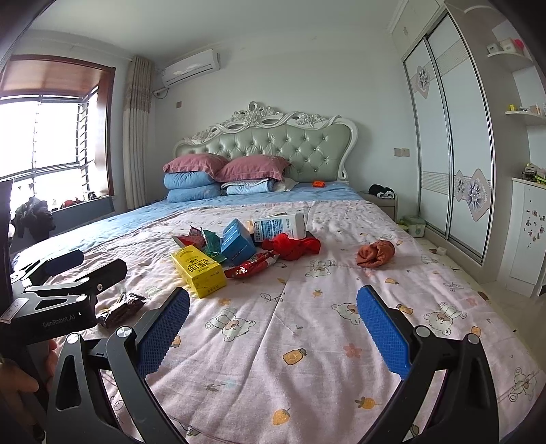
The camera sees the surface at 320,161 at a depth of 199 centimetres.
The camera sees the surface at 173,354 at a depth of 17 centimetres.
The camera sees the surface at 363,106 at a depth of 182 centimetres.
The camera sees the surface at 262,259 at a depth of 36 centimetres.
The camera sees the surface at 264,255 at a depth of 37 centimetres.
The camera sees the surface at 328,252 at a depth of 40 centimetres.
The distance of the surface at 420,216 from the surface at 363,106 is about 136 centimetres.
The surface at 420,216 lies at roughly 192 centimetres from the camera.
